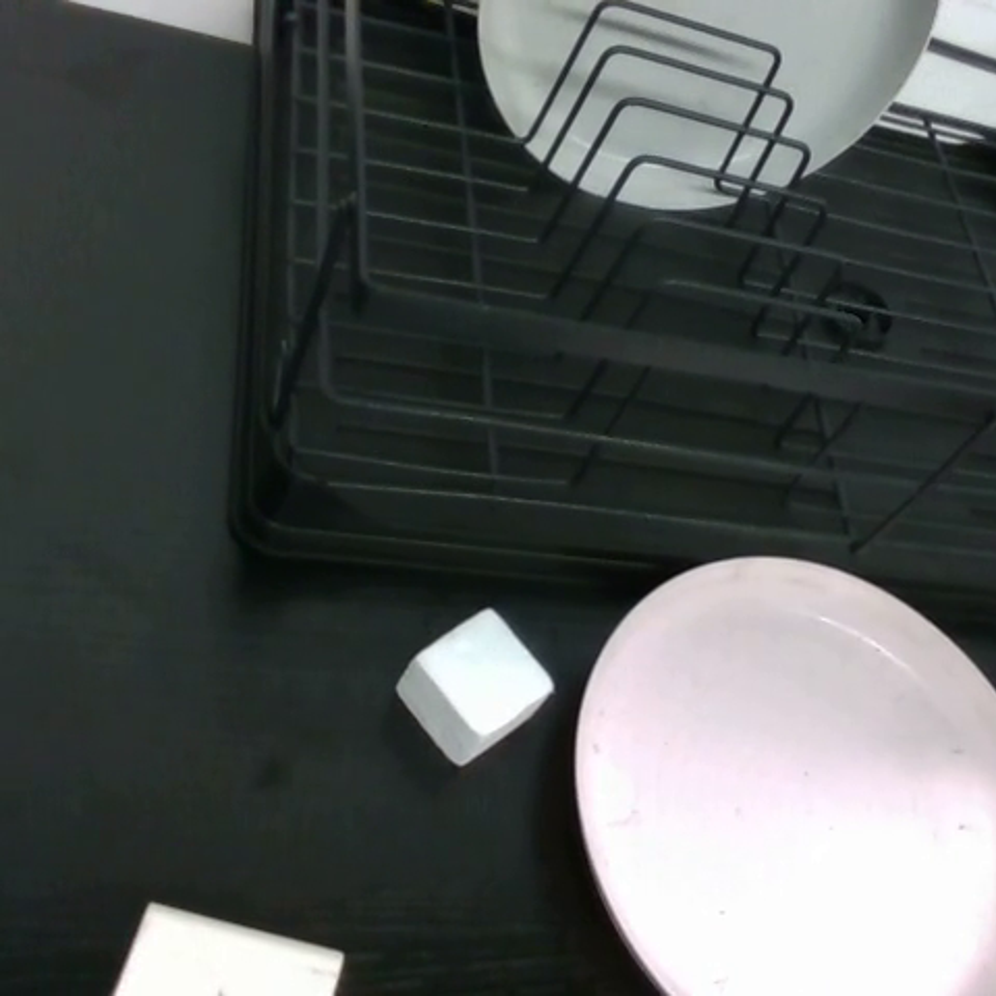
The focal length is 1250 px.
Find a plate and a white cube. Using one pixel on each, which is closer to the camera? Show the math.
Plate: pixel (845, 52), depth ≈ 56.7 cm
White cube: pixel (472, 685), depth ≈ 40.4 cm
Depths: 40.4 < 56.7
Answer: white cube
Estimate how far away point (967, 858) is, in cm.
46.8
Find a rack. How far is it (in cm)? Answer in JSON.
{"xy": [509, 372], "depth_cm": 51.8}
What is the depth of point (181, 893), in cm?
36.2
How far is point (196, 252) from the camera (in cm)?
50.2
